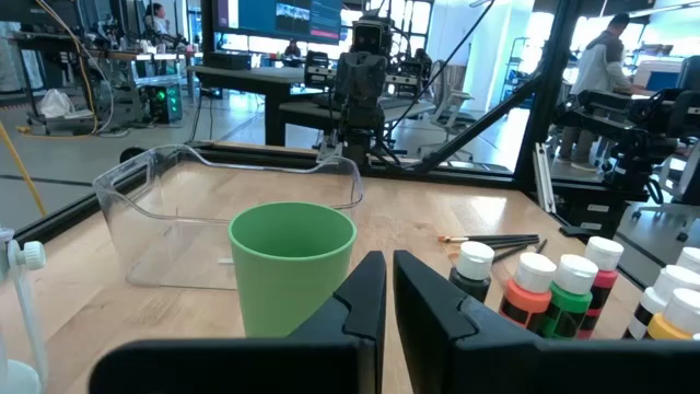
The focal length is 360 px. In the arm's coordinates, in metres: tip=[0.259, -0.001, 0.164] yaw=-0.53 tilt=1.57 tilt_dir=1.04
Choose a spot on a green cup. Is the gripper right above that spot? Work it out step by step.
Green cup: at (292, 266)
Going straight down, the gripper lands: below the image
Gap right in the image ≈ -0.040 m
Gap up in the image ≈ 0.083 m
Image right, in the arm's axes = (cos(yaw), sin(yaw)) = (cos(-0.53), sin(-0.53)) = (0.863, -0.506)
Image up, in the arm's axes = (-sin(yaw), cos(yaw)) = (0.506, 0.863)
Move = gap right × image right + gap up × image up = -0.040 × (0.863, -0.506) + 0.083 × (0.506, 0.863) = (0.007, 0.092) m
Target = tip + move = (0.259, -0.001) + (0.007, 0.092) = (0.266, 0.091) m
Length of the move = √(0.007² + 0.092²) = 0.092 m
Lined up (within 0.02 m)? 0.092 ≥ 0.02, so no
